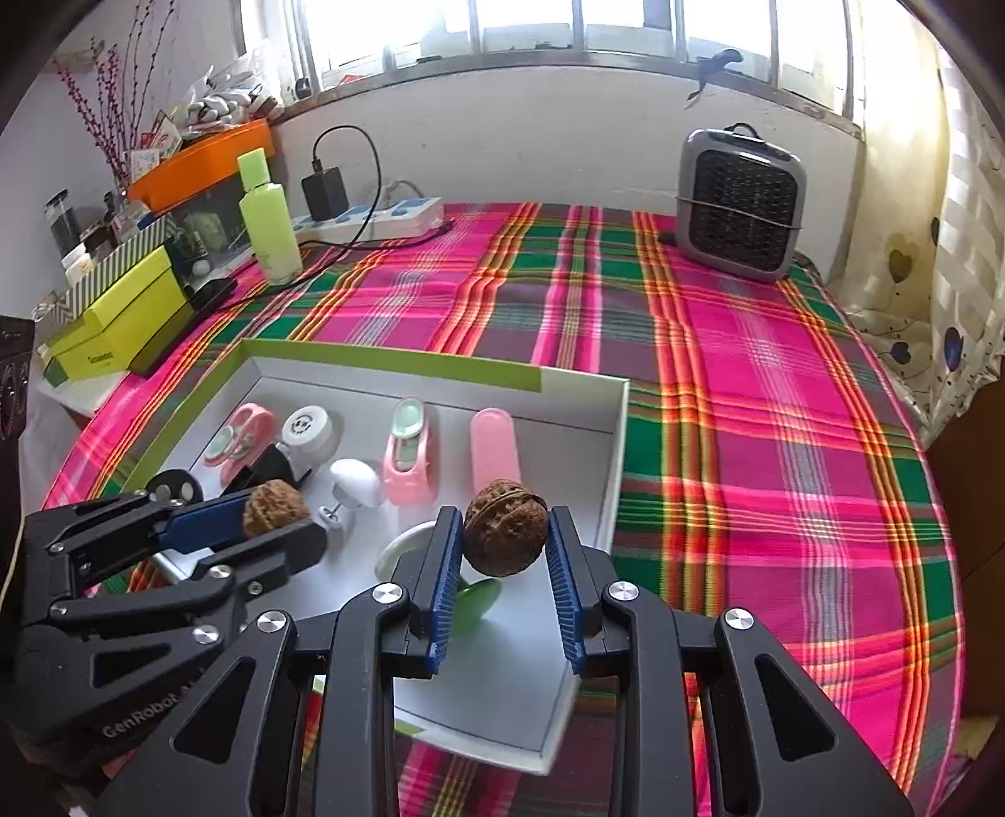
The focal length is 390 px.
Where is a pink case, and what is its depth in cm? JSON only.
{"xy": [494, 432], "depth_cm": 15.6}
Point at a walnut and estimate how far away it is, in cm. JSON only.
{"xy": [504, 520], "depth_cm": 10.8}
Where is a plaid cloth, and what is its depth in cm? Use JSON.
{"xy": [776, 489], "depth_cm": 15.2}
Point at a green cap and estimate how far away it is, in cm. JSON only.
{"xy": [252, 166], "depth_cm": 25.9}
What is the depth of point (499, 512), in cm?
11.0
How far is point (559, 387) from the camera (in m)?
0.168
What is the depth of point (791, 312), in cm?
25.2
